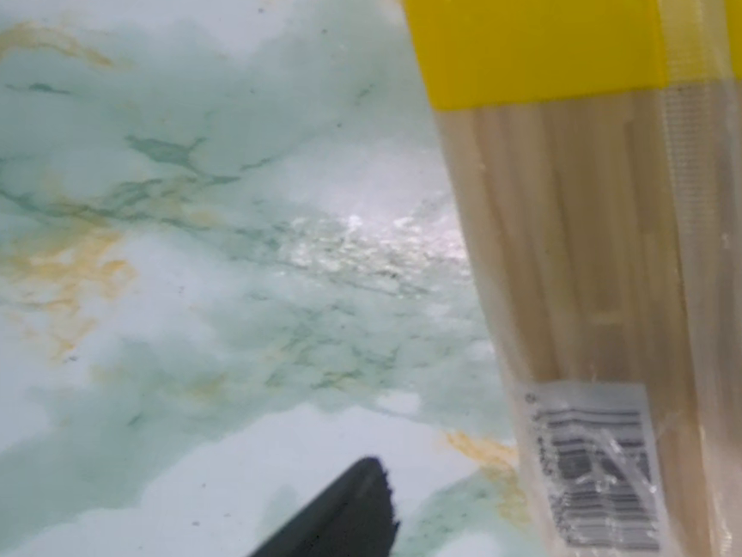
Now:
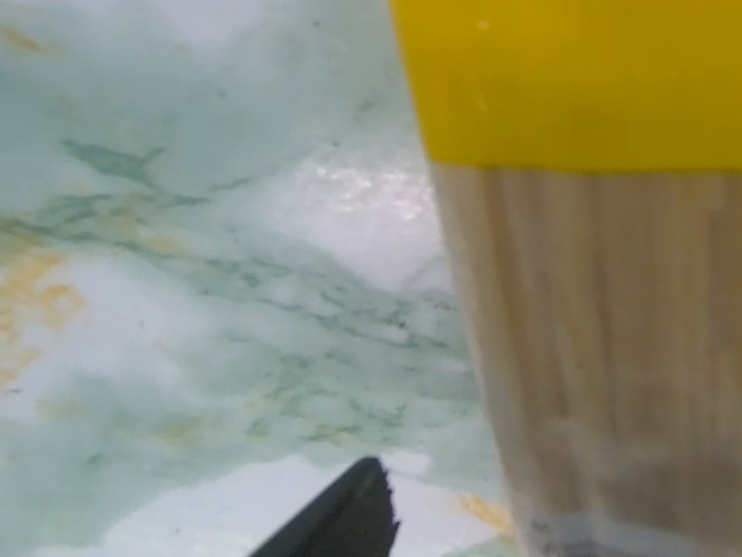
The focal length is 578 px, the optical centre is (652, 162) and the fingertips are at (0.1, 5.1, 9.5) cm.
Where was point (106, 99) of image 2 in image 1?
[161, 100]
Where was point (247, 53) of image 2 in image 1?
[272, 57]
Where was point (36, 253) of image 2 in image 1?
[98, 233]
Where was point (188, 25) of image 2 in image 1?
[227, 39]
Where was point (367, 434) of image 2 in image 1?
[366, 378]
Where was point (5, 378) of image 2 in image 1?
[65, 348]
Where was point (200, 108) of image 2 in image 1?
[235, 103]
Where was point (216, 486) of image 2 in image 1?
[239, 438]
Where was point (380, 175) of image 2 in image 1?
[375, 148]
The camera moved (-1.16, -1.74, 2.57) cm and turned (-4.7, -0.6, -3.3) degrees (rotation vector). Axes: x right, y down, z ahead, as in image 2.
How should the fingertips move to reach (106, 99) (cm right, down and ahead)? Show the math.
In image 1: (161, 100)
Lens distortion: small
Corrected for the turn = (161, 100) rotated by (4.7, 0.6, 3.3) degrees = (170, 24)
Shift in y = 24 - 99 = -75 px
Pixels from centre = 24 - 162 = -138 px
Depth = (focal length * move down - pixels from centre * move ahead) / shift = (578 * (-1.74) - (-138) * 2.57) / (-75) = (-1005.72 - (-354.66)) / (-75) = -651.06 / (-75) = 8.7 cm
Right of the camera = (x - centre x) * depth / focal length = (106 - 652) * 8.7 / 578 = -8.2 cm
Down from the camera = (y - centre y) * depth / focal length = (99 - 162) * 8.7 / 578 = -0.9 cm
From the fingertips = (right, down, depth) - fingertips = (-8.2, -0.9, 8.7) - (0.1, 5.1, 9.5) = (-8.3, -6.0, -0.8) cm
Would closing now pinch that exact spot? no
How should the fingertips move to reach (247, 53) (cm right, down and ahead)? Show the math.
In image 1: (272, 57)
Lens distortion: small
Corrected for the turn = (272, 57) rotated by (4.7, 0.6, 3.3) degrees = (281, -14)
Shift in y = -14 - 53 = -67 px
Pixels from centre = -14 - 162 = -176 px
Depth = (focal length * move down - pixels from centre * move ahead) / shift = (578 * (-1.74) - (-176) * 2.57) / (-67) = (-1005.72 - (-452.32)) / (-67) = -553.4 / (-67) = 8.3 cm
Right of the camera = (x - centre x) * depth / focal length = (247 - 652) * 8.3 / 578 = -5.8 cm
Down from the camera = (y - centre y) * depth / focal length = (53 - 162) * 8.3 / 578 = -1.6 cm
From the fingertips = (right, down, depth) - fingertips = (-5.8, -1.6, 8.3) - (0.1, 5.1, 9.5) = (-5.9, -6.7, -1.2) cm
Would closing now pinch that exact spot? no
